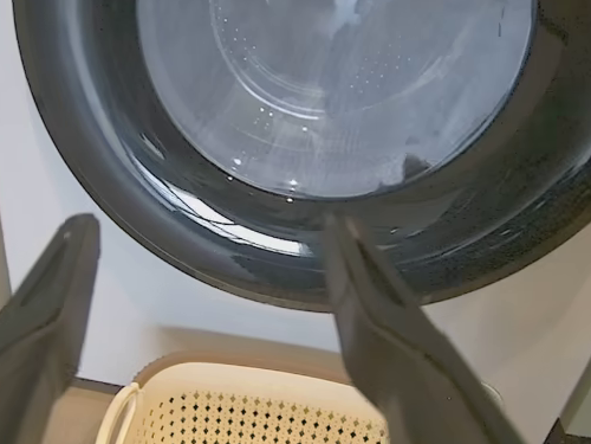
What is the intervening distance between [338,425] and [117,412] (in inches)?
9.16

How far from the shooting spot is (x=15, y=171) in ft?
1.73

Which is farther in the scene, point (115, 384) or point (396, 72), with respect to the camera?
point (115, 384)

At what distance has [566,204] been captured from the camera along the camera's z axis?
1.460 ft

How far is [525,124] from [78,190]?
384mm

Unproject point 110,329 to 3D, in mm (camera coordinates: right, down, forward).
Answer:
(-205, 121, 639)

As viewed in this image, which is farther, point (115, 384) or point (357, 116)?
point (115, 384)

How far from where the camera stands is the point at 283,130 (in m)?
0.49

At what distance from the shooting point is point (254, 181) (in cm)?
51.6

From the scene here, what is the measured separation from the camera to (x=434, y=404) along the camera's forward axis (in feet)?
0.22

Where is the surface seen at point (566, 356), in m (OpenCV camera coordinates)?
(0.250, 0.124, 0.592)

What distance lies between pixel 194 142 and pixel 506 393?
1.316 feet

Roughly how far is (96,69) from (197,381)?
0.33 m

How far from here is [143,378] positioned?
55.0 centimetres

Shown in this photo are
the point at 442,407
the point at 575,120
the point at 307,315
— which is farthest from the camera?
the point at 307,315

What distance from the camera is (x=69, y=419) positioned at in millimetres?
683

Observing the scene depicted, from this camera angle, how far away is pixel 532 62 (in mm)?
409

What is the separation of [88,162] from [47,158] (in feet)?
0.21

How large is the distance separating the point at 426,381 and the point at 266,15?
41.7 cm

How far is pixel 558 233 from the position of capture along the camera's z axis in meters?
0.46

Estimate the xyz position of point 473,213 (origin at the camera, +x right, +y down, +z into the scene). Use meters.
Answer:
(0.135, -0.007, 0.468)

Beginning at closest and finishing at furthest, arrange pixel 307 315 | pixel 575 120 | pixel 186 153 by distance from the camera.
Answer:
pixel 575 120 → pixel 186 153 → pixel 307 315

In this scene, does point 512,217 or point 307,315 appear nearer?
point 512,217
